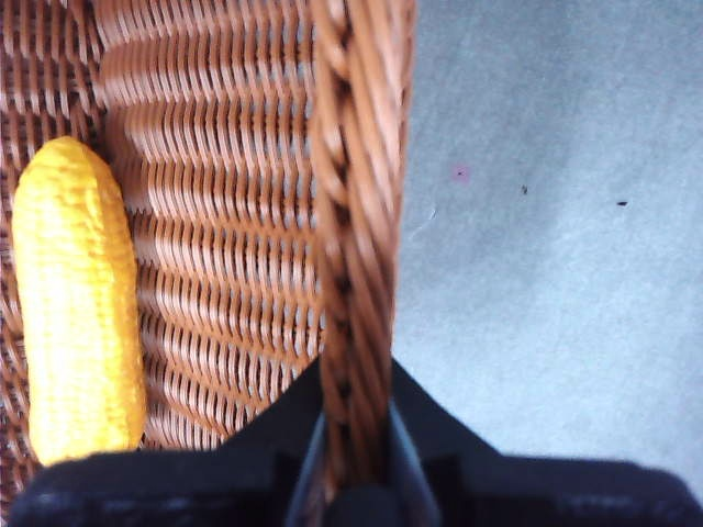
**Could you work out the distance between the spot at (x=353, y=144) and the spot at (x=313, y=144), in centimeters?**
0.8 centimeters

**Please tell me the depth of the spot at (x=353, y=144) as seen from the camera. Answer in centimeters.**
8.7 centimeters

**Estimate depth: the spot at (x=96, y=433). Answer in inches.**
7.6 inches

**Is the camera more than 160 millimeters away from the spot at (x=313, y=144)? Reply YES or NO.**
NO

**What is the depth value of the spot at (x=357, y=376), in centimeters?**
9.5 centimeters

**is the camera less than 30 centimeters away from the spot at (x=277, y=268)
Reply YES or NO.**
YES

